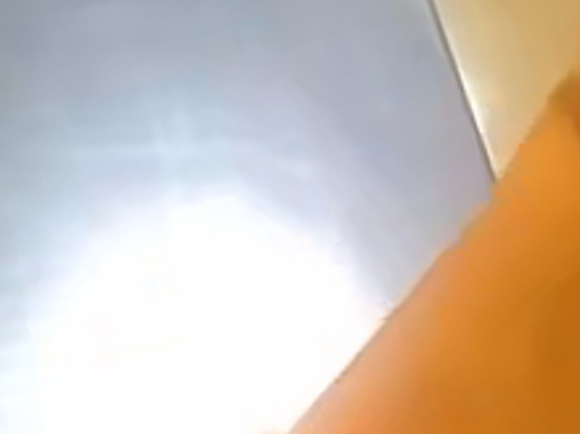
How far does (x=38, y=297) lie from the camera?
26.08 inches

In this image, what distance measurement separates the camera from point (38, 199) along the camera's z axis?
69.8 cm

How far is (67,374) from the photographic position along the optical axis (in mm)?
652

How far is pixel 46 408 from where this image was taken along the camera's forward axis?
637mm

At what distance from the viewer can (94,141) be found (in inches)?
28.26

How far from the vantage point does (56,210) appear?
694mm

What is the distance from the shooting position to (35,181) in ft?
2.313
